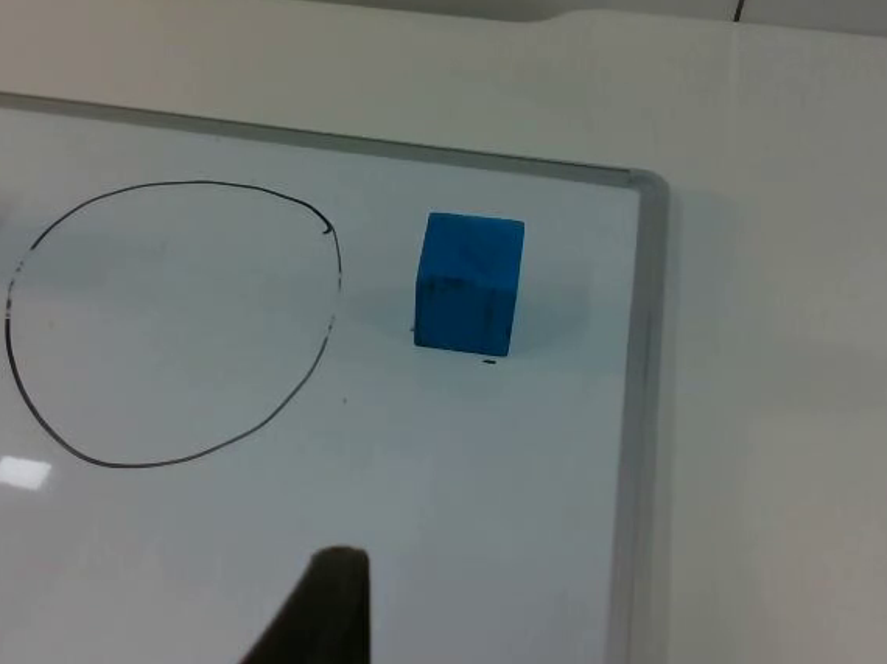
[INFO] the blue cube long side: 0.07 meters.
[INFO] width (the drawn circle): 0.17 meters.
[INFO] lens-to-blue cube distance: 0.45 meters.
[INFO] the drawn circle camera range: 0.50 meters.
